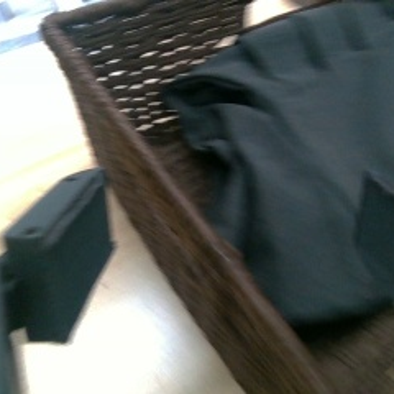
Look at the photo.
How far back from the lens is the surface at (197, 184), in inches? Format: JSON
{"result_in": 11.1}
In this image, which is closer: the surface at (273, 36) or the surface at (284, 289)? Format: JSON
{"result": "surface at (284, 289)"}
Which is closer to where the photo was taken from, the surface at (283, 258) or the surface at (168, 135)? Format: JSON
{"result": "surface at (283, 258)"}
